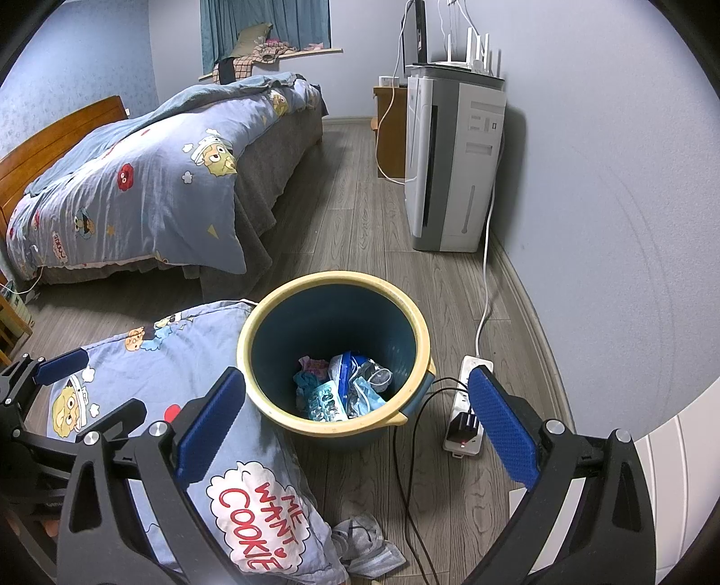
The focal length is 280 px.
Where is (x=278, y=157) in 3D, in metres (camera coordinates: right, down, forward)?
(-0.321, -0.565, 1.006)

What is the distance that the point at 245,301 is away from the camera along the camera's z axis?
46.7cm

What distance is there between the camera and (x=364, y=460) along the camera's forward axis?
18.46 inches

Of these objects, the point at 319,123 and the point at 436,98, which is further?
the point at 319,123

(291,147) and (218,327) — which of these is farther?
(291,147)

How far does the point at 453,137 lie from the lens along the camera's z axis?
2.080 feet

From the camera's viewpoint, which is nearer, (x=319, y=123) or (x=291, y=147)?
(x=291, y=147)

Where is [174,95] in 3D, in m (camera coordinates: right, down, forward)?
(-2.223, -2.443, 2.154)

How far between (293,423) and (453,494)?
1.215 feet

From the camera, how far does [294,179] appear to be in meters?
1.41

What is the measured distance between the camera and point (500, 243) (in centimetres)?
80.9

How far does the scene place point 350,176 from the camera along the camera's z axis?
1408 mm

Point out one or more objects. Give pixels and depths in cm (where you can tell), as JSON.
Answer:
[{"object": "bed", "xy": [149, 179], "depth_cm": 49.9}, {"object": "bin", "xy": [335, 355]}, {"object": "wood floor", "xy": [360, 234], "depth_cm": 100.0}, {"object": "power strip", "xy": [465, 405]}, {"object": "grey crumpled scrap", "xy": [367, 551]}, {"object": "air purifier", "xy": [455, 166], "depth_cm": 69.4}]

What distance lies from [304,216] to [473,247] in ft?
2.22

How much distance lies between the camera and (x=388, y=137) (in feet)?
4.00

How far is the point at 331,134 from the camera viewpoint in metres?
2.19

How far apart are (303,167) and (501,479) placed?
174.8 centimetres

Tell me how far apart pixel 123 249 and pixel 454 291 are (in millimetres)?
1005
